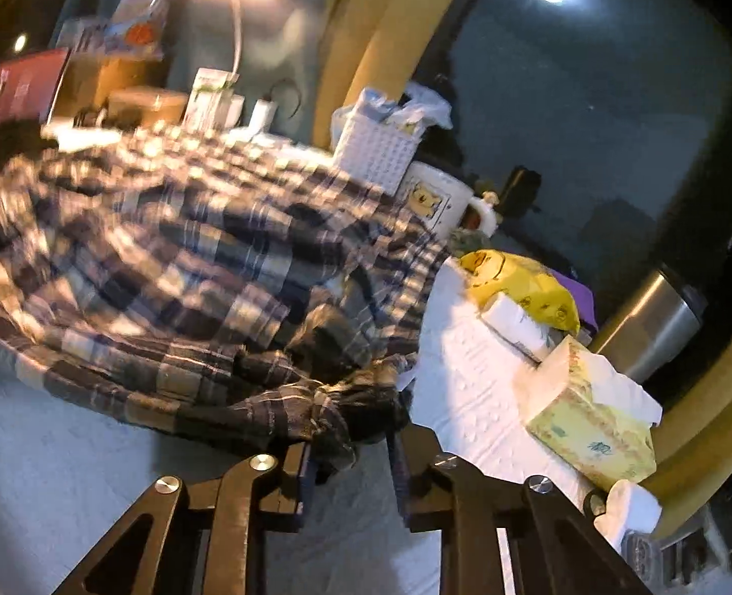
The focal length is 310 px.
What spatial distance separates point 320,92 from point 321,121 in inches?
2.09

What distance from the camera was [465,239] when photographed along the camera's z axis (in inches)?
14.84

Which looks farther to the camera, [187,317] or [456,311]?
[456,311]

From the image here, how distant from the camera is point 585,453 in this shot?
167mm

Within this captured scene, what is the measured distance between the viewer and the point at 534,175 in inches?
21.76

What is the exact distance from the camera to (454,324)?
0.27 m

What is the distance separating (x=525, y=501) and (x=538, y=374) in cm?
22.0

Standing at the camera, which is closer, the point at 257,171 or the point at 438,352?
the point at 438,352

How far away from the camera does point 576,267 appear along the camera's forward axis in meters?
0.57

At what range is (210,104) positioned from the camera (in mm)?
403

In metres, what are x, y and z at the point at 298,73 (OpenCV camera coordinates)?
(-0.100, -0.359, 0.394)

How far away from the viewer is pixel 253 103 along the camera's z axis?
1.490 ft

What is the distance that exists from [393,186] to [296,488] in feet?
1.27

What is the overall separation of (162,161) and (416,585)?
0.45 meters

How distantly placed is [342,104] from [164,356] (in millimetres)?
478

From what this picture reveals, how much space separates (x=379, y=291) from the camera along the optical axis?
222 millimetres

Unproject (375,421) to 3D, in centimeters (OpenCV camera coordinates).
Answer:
(0.4, 4.3, 10.3)

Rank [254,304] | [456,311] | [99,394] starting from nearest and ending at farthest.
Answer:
[99,394]
[254,304]
[456,311]

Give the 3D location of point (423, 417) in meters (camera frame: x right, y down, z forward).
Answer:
(0.035, 0.071, 0.176)

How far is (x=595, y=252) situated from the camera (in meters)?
0.53

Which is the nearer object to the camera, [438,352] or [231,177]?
[438,352]

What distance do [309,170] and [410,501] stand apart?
396 millimetres

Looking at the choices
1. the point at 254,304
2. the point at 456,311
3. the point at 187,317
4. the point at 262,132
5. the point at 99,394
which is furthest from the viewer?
the point at 262,132
